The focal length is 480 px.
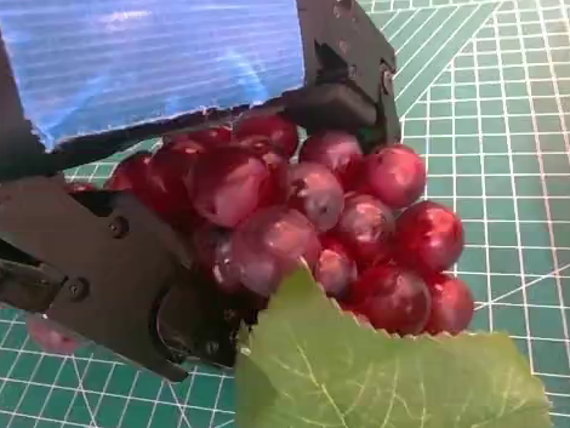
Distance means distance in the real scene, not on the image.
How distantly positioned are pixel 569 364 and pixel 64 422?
143 millimetres

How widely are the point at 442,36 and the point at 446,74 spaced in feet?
0.099

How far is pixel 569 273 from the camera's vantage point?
0.135 m

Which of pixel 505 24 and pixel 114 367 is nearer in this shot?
pixel 114 367

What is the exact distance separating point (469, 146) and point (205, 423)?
0.423ft

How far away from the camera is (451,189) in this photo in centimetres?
16.3

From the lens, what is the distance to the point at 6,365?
0.539ft

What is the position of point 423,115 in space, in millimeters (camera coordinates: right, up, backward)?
(56, 40, -189)

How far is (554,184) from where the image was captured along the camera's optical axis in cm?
15.4

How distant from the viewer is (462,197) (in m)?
0.160

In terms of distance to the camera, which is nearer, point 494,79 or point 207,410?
point 207,410

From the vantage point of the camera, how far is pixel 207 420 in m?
0.135

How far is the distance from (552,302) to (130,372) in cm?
12.7

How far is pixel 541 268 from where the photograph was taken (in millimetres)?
137

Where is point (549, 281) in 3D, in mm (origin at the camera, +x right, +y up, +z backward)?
(77, -20, -134)

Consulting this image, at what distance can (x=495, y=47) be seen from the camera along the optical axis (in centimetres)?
20.5

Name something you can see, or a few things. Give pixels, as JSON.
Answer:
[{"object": "green leaf", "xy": [386, 393]}]
